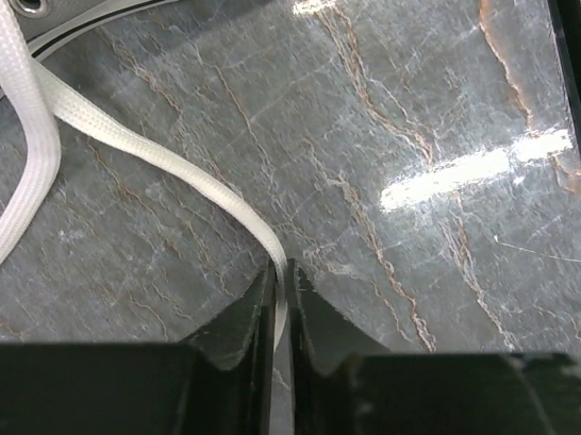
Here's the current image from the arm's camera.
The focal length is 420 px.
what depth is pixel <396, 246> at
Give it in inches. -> 5.8 inches.
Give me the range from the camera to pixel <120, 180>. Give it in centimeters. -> 15.1 centimeters.
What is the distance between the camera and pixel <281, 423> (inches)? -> 6.7 inches.
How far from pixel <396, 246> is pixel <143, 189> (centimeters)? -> 9.3 centimeters.
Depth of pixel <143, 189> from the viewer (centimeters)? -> 15.1 centimeters.
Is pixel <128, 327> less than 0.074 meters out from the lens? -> Nope.
